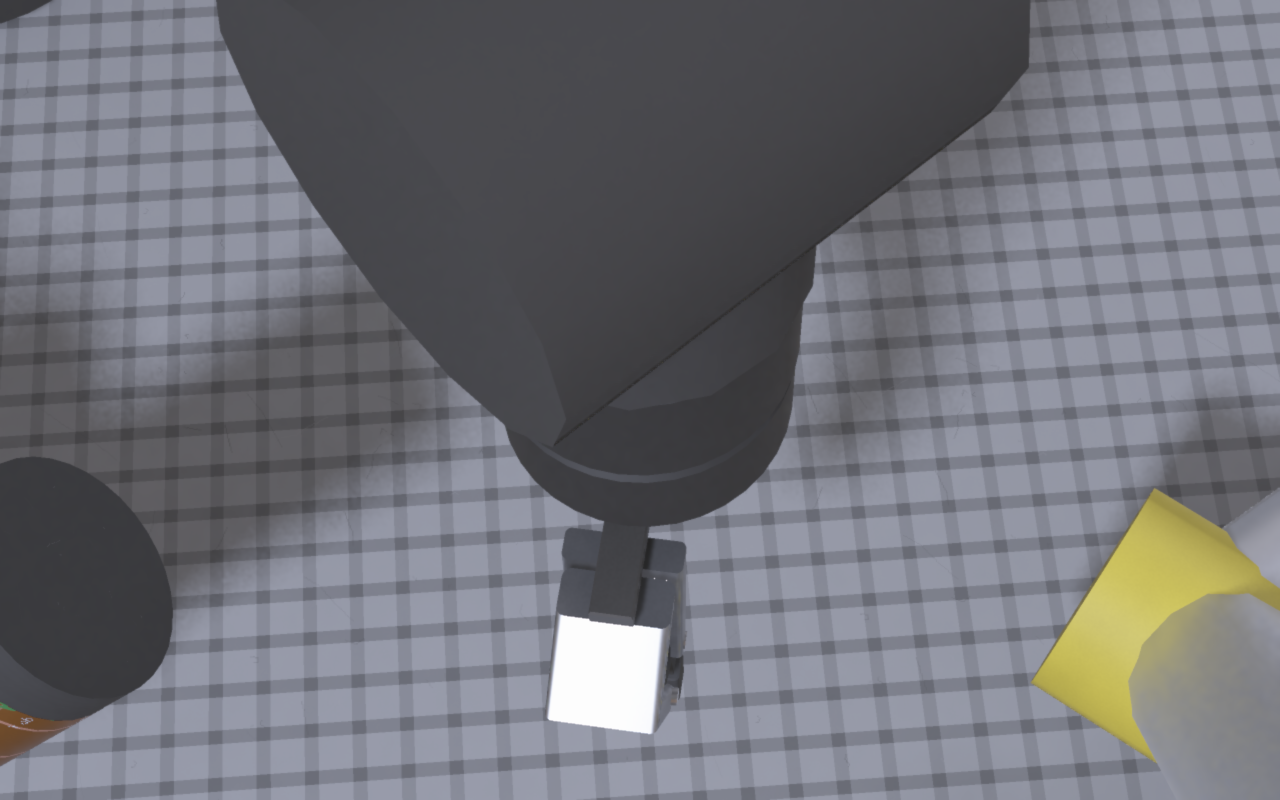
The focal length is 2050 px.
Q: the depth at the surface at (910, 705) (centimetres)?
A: 73.6 centimeters
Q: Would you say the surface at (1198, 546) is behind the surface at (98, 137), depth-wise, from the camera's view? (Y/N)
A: N
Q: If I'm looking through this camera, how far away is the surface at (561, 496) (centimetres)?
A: 47.2 centimeters
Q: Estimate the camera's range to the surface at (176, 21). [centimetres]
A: 84.7 centimeters
